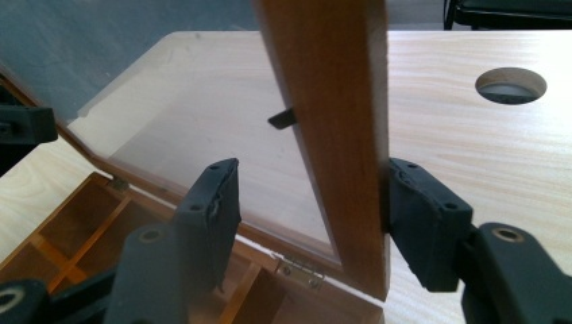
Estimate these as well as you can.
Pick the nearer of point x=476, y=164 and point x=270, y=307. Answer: Point x=270, y=307 is the nearer one.
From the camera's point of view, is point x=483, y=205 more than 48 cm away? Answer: no
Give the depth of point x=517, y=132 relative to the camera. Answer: Around 22.2 cm.
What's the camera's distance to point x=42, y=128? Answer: Its depth is about 19.0 cm.
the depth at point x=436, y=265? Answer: About 7.3 cm.
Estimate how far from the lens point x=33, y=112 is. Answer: Point x=33, y=112 sits about 18.2 cm away.
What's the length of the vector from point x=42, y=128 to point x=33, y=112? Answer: The distance is about 1.2 cm.
